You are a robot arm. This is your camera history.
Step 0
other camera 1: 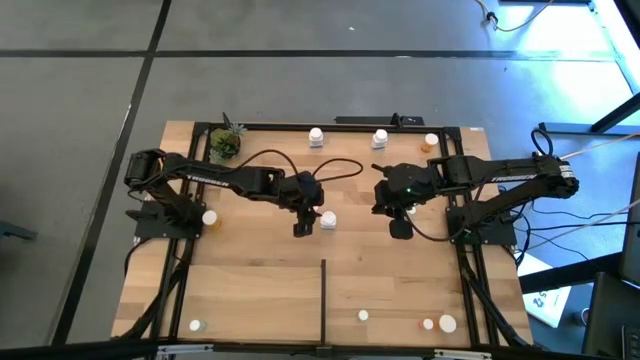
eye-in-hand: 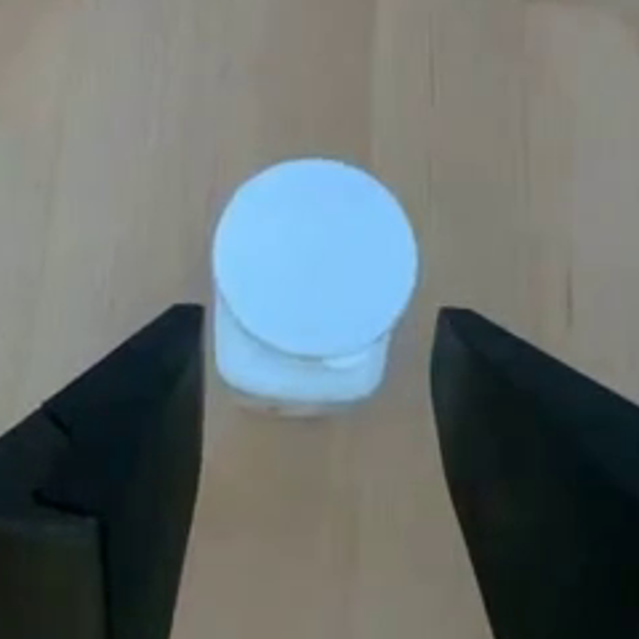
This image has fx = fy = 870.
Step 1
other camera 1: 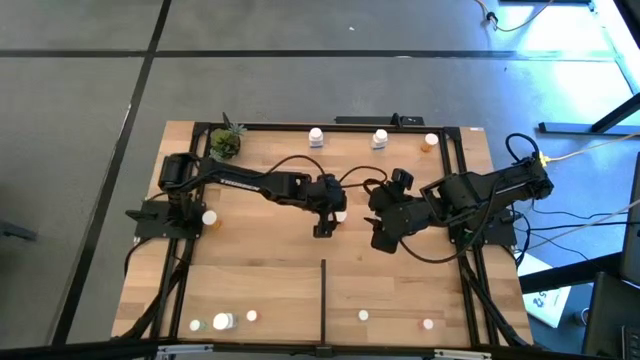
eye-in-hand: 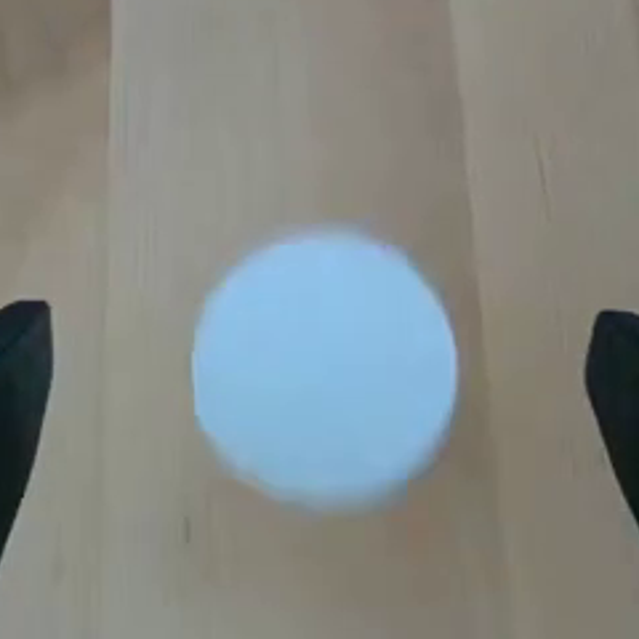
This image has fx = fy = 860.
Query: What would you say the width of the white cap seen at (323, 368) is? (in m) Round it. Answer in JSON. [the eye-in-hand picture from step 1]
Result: {"result_m": 0.04}
